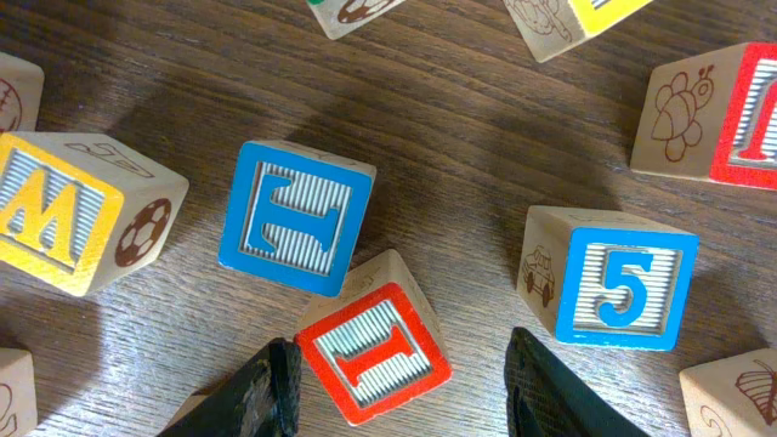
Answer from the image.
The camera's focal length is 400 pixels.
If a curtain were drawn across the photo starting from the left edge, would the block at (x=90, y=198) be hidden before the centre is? Yes.
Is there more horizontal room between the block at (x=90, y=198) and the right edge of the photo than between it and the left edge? Yes.
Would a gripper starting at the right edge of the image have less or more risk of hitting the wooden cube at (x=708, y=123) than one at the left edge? More.
